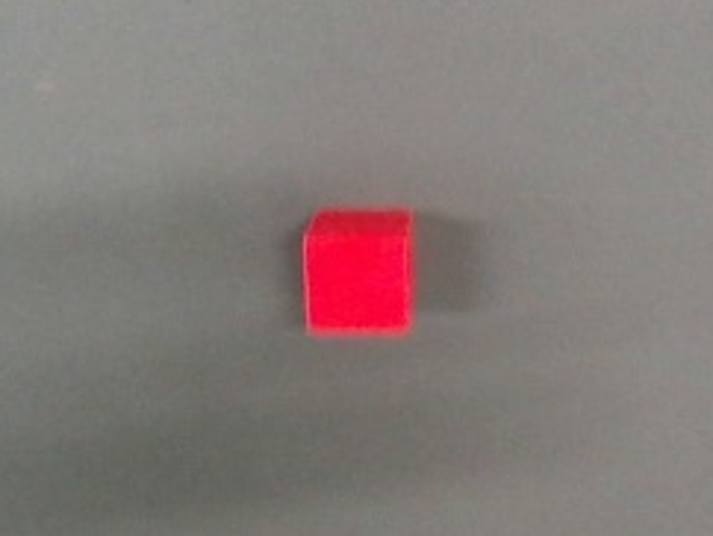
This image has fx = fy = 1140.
the red cube seen at [357, 251] width	1.5 in.
depth reading for the red cube seen at [357, 251]	15.4 in.
